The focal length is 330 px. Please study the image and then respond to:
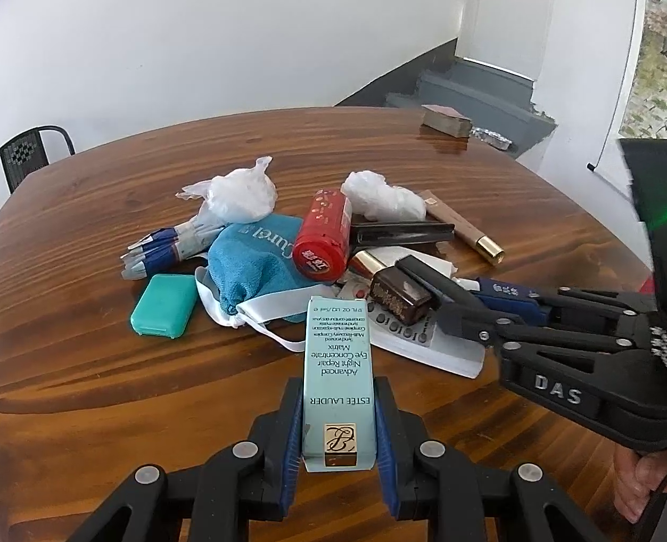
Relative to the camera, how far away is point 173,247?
23.0 centimetres

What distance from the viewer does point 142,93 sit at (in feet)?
4.382

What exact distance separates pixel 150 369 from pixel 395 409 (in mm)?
157

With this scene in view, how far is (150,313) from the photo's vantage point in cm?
19.2

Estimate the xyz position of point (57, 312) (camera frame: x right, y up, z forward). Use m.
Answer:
(-0.231, -0.027, 0.199)

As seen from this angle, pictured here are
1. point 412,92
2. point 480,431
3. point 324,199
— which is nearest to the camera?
point 480,431

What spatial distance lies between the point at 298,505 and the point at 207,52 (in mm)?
1864

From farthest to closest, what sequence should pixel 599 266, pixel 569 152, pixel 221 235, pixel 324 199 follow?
pixel 569 152 → pixel 599 266 → pixel 324 199 → pixel 221 235

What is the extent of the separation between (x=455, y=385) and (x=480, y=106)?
5.456 ft

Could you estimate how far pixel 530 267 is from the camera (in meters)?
0.286

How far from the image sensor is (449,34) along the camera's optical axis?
5.370ft

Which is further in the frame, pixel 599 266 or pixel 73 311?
pixel 599 266

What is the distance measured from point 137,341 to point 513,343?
0.220m

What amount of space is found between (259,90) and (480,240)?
171.8 cm

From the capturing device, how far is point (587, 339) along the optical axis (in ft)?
0.334

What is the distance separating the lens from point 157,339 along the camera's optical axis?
19.3cm

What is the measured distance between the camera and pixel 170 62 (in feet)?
4.236

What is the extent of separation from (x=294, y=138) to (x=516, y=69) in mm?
1679

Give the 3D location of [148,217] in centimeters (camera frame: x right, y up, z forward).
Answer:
(-19.6, 6.1, 30.6)

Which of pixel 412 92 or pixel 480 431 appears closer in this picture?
pixel 480 431

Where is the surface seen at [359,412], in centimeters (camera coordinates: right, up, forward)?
(0.9, -4.6, 10.1)

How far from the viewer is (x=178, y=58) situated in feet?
4.245
